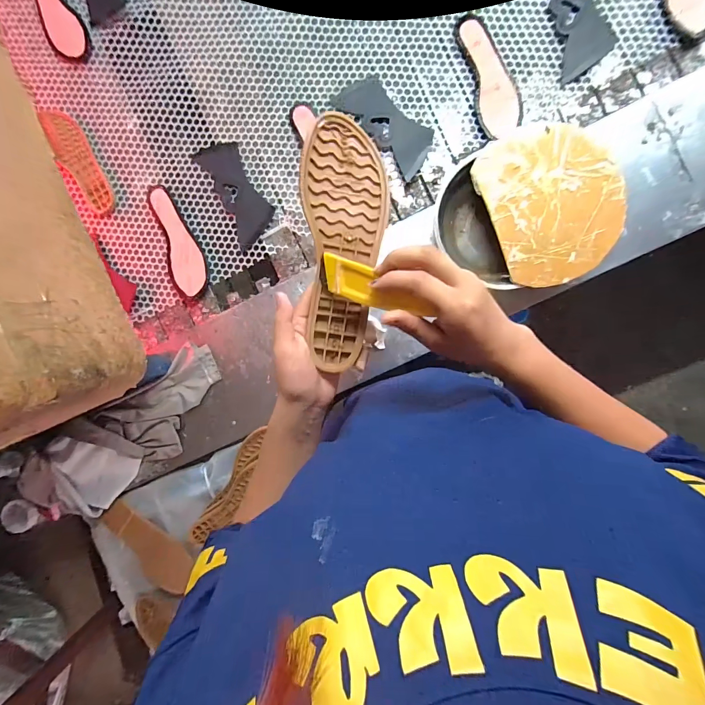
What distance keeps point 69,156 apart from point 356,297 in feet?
2.53

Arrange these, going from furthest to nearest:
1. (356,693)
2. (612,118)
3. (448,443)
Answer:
(612,118), (448,443), (356,693)

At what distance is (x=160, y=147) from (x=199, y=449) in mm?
614

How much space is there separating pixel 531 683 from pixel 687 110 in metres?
0.84

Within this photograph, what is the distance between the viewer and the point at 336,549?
203mm

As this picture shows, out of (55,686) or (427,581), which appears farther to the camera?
(55,686)

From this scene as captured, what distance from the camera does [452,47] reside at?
0.63 m

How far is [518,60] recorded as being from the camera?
629 millimetres

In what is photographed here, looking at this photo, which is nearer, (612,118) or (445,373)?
(445,373)

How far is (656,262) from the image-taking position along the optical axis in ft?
4.26

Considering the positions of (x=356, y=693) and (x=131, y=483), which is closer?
(x=356, y=693)

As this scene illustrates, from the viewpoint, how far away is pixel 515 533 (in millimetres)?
194

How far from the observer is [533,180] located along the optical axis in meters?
0.55

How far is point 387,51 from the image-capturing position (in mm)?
641

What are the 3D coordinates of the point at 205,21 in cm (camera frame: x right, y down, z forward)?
(-28.8, -64.7, 66.9)

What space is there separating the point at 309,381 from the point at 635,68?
0.79 m

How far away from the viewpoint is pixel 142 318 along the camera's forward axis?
71.3 cm

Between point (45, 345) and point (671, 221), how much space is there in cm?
96.0

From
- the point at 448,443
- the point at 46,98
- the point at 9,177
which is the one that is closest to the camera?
the point at 448,443

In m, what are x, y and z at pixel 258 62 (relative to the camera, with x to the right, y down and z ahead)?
(-0.181, -0.555, 0.658)

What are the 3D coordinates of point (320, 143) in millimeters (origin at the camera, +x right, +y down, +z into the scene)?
(-30, -201, 332)

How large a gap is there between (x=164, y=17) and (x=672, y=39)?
92.7 cm

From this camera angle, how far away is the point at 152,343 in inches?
28.00
